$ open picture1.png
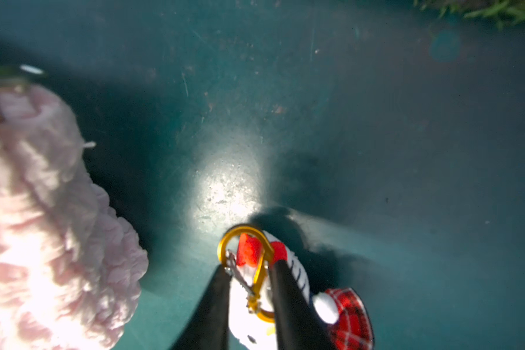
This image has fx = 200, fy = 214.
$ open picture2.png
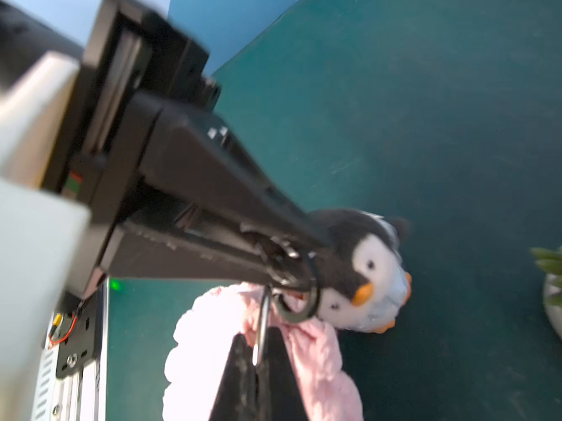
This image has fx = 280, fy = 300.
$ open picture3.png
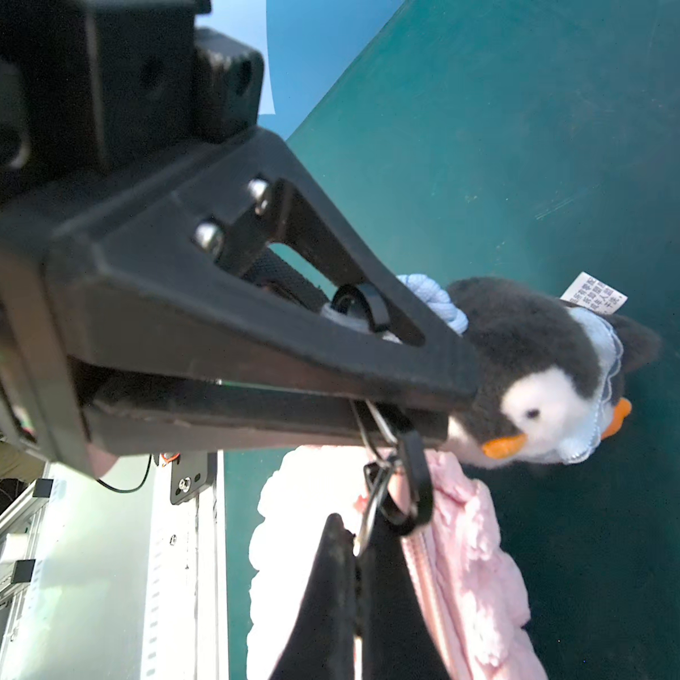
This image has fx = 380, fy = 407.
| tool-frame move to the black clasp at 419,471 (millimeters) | right 15, up 33 and back 10 |
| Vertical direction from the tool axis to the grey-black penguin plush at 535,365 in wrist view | up |
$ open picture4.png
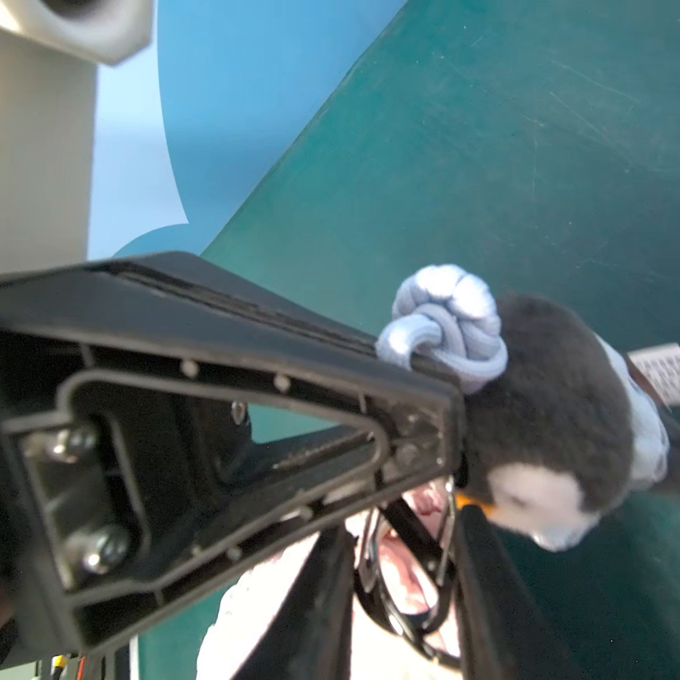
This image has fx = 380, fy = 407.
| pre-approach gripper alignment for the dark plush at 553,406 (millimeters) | right 39 and up 29 |
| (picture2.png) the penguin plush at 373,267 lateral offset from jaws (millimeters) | right 60 |
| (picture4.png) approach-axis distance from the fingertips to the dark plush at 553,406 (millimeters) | 13 |
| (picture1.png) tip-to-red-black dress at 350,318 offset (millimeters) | right 59, down 33 and forward 1 |
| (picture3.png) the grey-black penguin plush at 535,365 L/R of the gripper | right |
